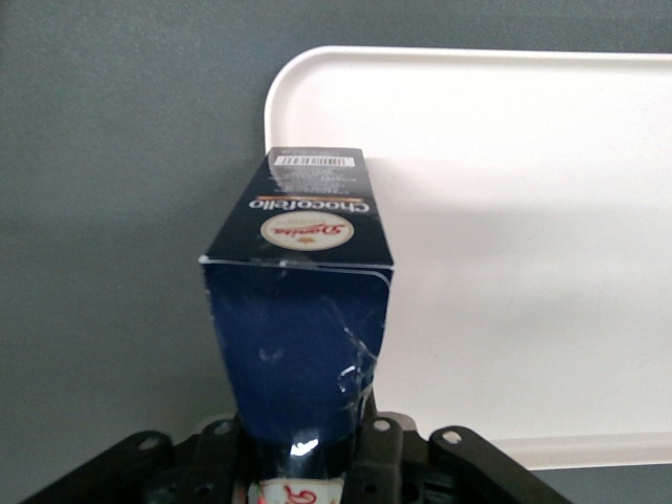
| the cookie box at pixel (x=299, y=315) z-depth | 9 cm |
| Own-frame vertical end effector shift toward the cookie box at pixel (x=299, y=315) | up |
